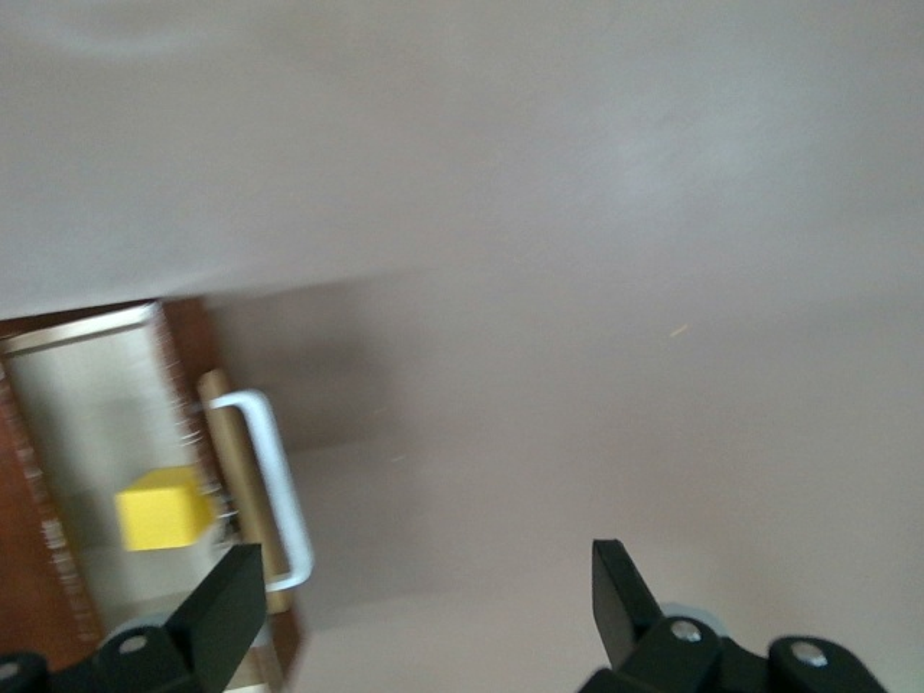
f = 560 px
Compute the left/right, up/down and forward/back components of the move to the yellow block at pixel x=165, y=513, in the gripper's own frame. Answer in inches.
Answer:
8.6 in left, 3.9 in down and 10.2 in forward
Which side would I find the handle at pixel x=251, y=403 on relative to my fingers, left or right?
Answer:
Left
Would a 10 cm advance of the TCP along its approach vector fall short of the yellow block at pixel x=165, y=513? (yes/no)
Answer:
Yes
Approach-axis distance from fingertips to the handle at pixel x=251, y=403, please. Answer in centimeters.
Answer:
Roughly 27.3 cm
